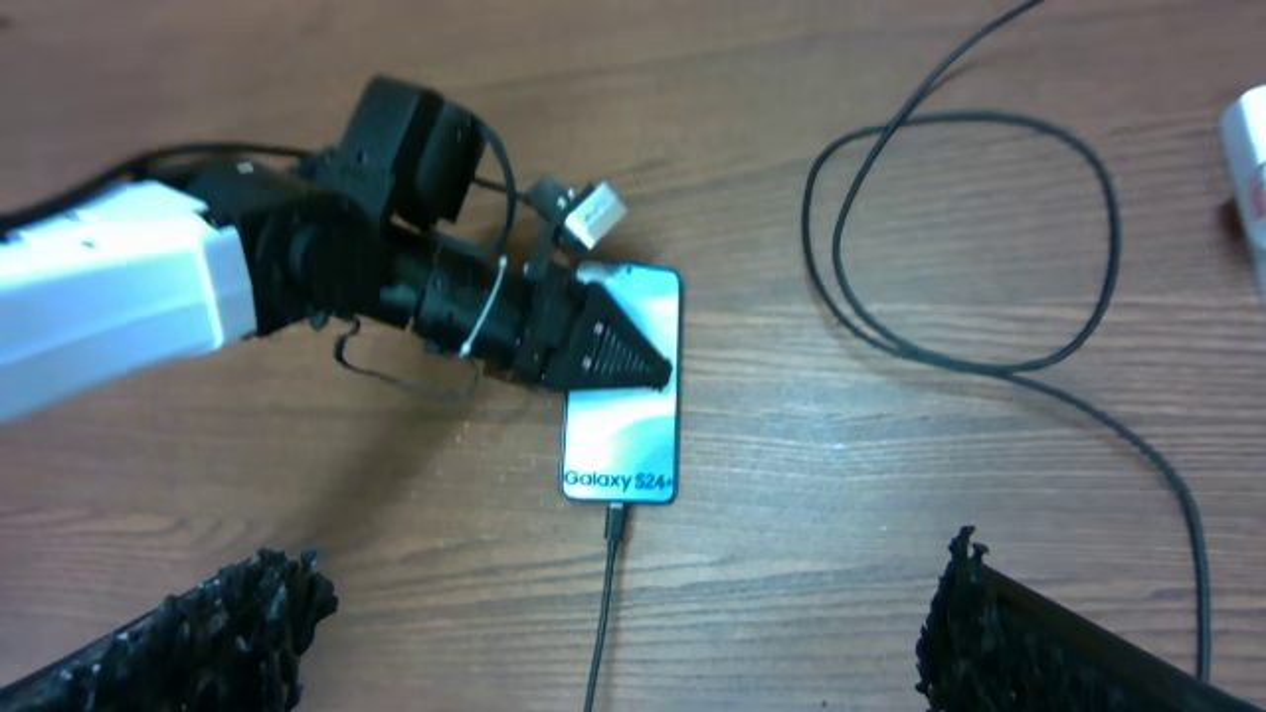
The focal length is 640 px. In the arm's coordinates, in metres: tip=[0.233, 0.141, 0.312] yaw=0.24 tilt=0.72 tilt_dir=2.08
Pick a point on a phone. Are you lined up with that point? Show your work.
Phone: at (622, 426)
Spot straight below the gripper: (745, 541)
Gap right in the image ≈ -0.076 m
Gap up in the image ≈ 0.072 m
Image right, in the arm's axes = (cos(yaw), sin(yaw)) = (cos(0.24), sin(0.24)) = (0.971, 0.238)
Image up, in the arm's axes = (-sin(yaw), cos(yaw)) = (-0.238, 0.971)
Move = gap right × image right + gap up × image up = -0.076 × (0.971, 0.238) + 0.072 × (-0.238, 0.971) = (-0.091, 0.052) m
New position = tip + move = (0.233, 0.141) + (-0.091, 0.052) = (0.142, 0.193) m
Length of the move = √((-0.091)² + 0.052²) = 0.105 m
Lined up (within 0.02 m)? 0.105 ≥ 0.02, so no
